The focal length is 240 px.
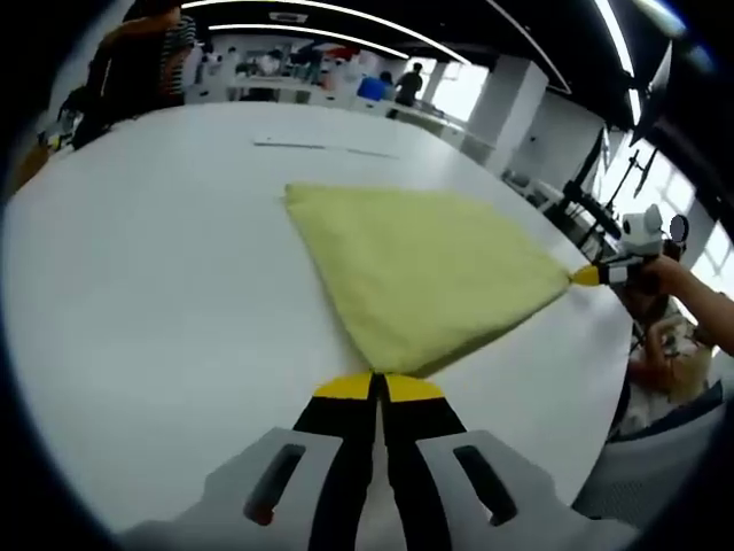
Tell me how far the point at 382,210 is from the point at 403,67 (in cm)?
710.6

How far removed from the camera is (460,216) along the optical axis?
12.60 inches

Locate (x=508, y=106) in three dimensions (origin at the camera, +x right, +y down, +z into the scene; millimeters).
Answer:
(2240, -2795, 3019)

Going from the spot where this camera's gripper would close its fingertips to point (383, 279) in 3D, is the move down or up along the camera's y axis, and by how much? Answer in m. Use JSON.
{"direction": "up", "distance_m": 0.043}

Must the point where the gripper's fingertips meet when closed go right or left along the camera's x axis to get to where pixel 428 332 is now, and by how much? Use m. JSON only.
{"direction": "right", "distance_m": 0.035}

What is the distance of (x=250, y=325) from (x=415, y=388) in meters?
0.099

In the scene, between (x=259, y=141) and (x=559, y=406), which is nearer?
(x=559, y=406)

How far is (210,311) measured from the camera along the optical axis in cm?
12.4

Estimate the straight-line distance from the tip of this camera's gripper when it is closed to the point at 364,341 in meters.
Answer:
0.018

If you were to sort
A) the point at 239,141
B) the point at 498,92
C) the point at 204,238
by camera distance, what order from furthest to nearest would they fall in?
1. the point at 498,92
2. the point at 239,141
3. the point at 204,238

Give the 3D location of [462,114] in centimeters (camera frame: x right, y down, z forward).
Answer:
(185.8, -339.0, 429.7)

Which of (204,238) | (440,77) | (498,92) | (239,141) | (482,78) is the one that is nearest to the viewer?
(204,238)

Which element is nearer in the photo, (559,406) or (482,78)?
(559,406)

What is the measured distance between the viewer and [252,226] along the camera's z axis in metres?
0.191

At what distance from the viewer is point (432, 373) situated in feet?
0.461

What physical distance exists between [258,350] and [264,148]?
13.40 inches

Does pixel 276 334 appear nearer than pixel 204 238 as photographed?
Yes

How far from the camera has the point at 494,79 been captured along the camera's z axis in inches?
121.36

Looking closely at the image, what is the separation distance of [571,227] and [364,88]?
244.4 centimetres

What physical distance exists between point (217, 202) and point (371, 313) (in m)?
0.189

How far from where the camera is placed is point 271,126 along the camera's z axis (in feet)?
1.424

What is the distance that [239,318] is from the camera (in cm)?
12.9

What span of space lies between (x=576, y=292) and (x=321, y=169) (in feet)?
1.462

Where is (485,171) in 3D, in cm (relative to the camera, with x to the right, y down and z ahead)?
(37.6, -34.2, 74.1)

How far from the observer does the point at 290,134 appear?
0.409m

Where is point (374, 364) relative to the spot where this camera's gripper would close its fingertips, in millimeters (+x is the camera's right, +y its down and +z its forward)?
(1, 2, 5)

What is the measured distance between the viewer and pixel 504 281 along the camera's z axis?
0.764 feet
